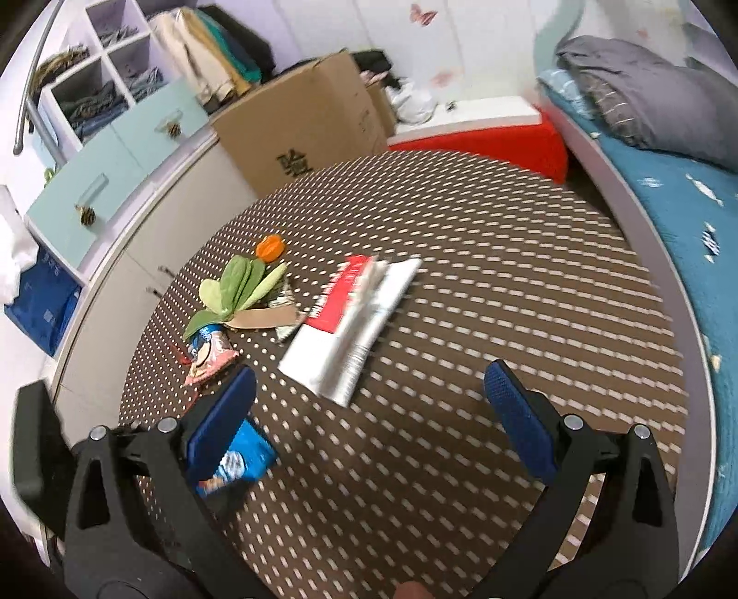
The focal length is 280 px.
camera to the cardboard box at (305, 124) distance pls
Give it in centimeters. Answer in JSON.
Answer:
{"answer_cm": 73.3}
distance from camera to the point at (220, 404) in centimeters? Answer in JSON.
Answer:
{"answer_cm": 8.0}
